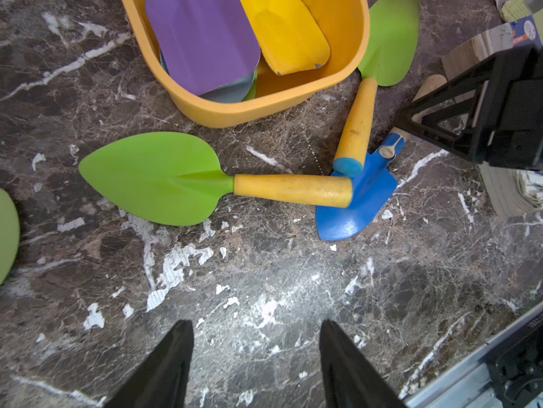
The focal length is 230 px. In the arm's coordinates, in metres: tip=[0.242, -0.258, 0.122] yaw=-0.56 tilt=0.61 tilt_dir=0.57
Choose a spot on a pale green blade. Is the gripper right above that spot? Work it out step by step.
Pale green blade: at (389, 55)
Spot straight below the gripper: (220, 274)
Offset right in the image ≈ 0.179 m
Offset up in the image ≈ 0.210 m
Image right, in the arm's axes = (cos(yaw), sin(yaw)) = (cos(-0.56), sin(-0.56)) = (0.847, -0.531)
Image up, in the arm's axes = (-sin(yaw), cos(yaw)) = (0.531, 0.847)
Move = offset right × image right + offset up × image up = 0.179 × (0.847, -0.531) + 0.210 × (0.531, 0.847) = (0.263, 0.083) m
New position = tip + move = (0.242, -0.258) + (0.263, 0.083) = (0.505, -0.175) m
Length of the move = √(0.263² + 0.083²) = 0.276 m
Lined up (within 0.02 m)? 0.276 ≥ 0.02, so no
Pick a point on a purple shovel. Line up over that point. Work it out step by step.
Purple shovel: at (203, 30)
Spot straight below the gripper: (220, 274)
Offset right in the image ≈ -0.019 m
Offset up in the image ≈ 0.181 m
Image right, in the arm's axes = (cos(yaw), sin(yaw)) = (cos(-0.56), sin(-0.56)) = (0.847, -0.531)
Image up, in the arm's axes = (-sin(yaw), cos(yaw)) = (0.531, 0.847)
Move = offset right × image right + offset up × image up = -0.019 × (0.847, -0.531) + 0.181 × (0.531, 0.847) = (0.080, 0.163) m
New position = tip + move = (0.242, -0.258) + (0.080, 0.163) = (0.322, -0.095) m
Length of the move = √(0.080² + 0.163²) = 0.182 m
Lined up already (within 0.02 m)? 0.182 ≥ 0.02, so no
